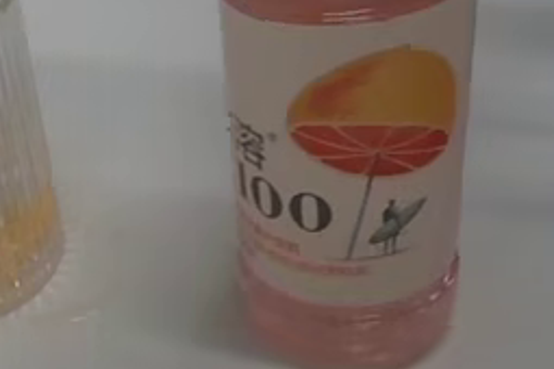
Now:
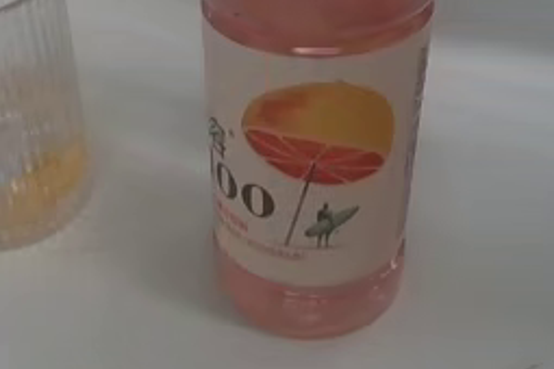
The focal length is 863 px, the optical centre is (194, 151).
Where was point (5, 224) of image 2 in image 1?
out of view
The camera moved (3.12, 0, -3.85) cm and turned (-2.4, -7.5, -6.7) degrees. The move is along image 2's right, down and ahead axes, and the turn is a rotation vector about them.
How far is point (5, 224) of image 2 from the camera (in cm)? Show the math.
Same point in image 1: out of view, so can't triangulate
Depth by eye ≈ 29.5 cm
